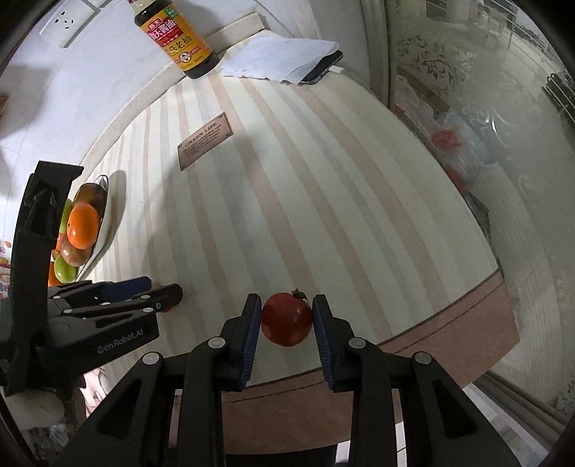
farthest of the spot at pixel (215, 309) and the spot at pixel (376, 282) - The spot at pixel (215, 309).
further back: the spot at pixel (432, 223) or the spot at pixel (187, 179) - The spot at pixel (187, 179).
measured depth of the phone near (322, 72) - 7.2 in.
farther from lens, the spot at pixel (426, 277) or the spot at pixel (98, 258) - The spot at pixel (98, 258).
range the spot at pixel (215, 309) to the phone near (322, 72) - 10.1 in.
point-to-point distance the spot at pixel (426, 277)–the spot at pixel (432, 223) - 1.5 in.
